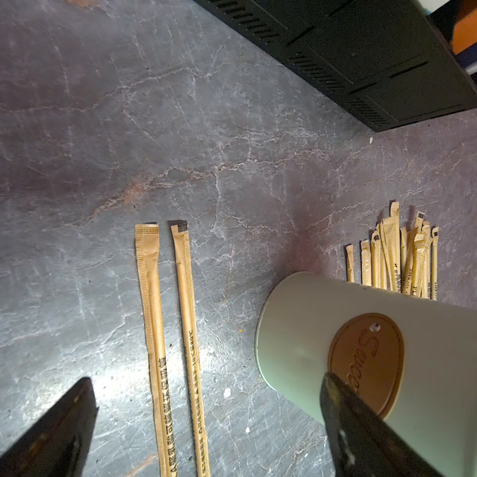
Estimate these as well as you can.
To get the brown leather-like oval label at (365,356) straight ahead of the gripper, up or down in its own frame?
down
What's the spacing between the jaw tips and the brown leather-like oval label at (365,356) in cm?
10.9
